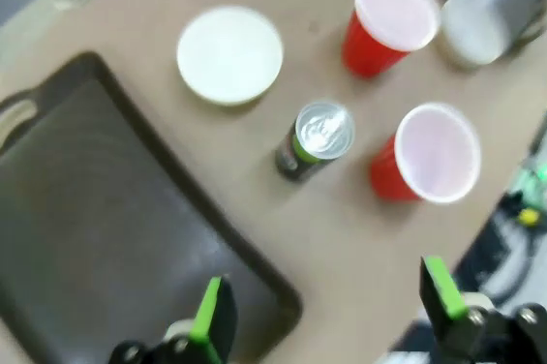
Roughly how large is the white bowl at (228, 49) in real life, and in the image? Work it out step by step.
Physical size ~ 10.9 cm
Opposite edges: (177, 55), (282, 55)
Size in pixels = 282 - 177 = 105 px
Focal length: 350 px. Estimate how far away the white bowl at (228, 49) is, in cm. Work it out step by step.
Distance from the camera = focal length * physical size / size in pixels = 350 * 10.9 / 105 = 36.3 cm
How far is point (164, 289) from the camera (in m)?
0.313
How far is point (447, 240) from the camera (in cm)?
39.0
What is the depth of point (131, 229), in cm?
31.9
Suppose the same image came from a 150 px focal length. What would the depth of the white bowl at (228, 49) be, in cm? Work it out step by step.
Distance from the camera = focal length * physical size / size in pixels = 150 * 10.9 / 105 = 15.6 cm
